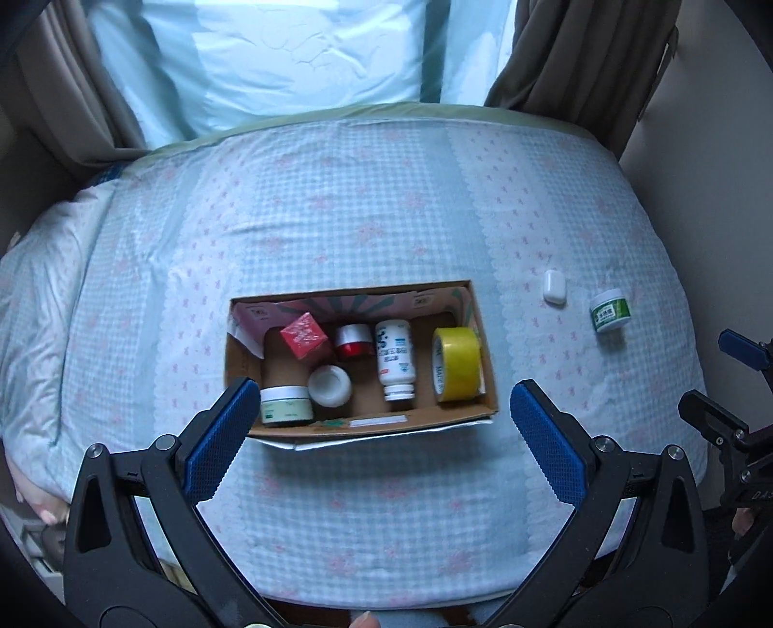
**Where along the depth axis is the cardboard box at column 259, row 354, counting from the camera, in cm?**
39.5 centimetres.

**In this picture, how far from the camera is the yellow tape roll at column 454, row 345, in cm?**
33.6 centimetres.

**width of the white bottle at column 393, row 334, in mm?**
46 millimetres.

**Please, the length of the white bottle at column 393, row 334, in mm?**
107 millimetres.

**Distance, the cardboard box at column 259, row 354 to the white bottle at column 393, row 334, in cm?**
19.3 centimetres.

